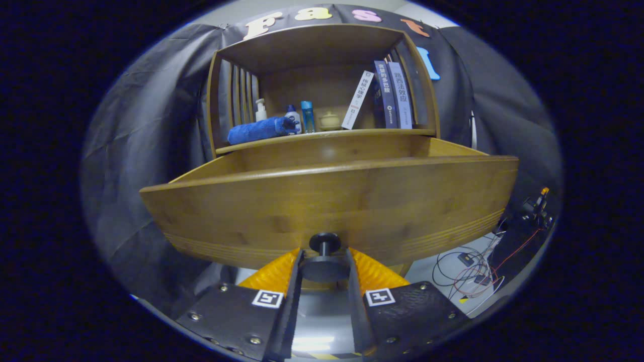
Q: Check whether the wooden drawer at (327, 201) lies at a greater depth than the rolled blue cloth at (259, 129). Return JSON.
A: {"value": false}
Q: What depth does the camera see pixel (430, 130) at (mm)? Return JSON.
A: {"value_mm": 302}
Q: Find the depth of pixel (428, 220). Use mm. Return JSON.
A: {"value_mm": 135}
Q: Which would the camera see as farther away: pixel (357, 200) or pixel (275, 120)? Return JSON.
A: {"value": "pixel (275, 120)"}
Q: how far behind pixel (264, 235), depth-wise, is pixel (223, 80) (mm)? Return JSON.
A: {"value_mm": 366}
Q: what is distance between the rolled blue cloth at (259, 129) and pixel (264, 235)
Use mm. Return JSON.
A: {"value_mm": 323}
Q: Depth reading at pixel (394, 281) (mm)? Return JSON.
A: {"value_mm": 81}
